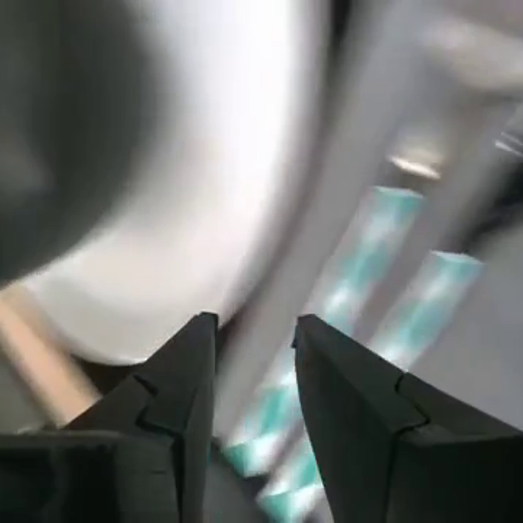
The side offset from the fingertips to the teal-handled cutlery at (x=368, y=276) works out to 31 millimetres right.
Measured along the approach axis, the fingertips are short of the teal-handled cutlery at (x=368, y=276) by 28 millimetres.
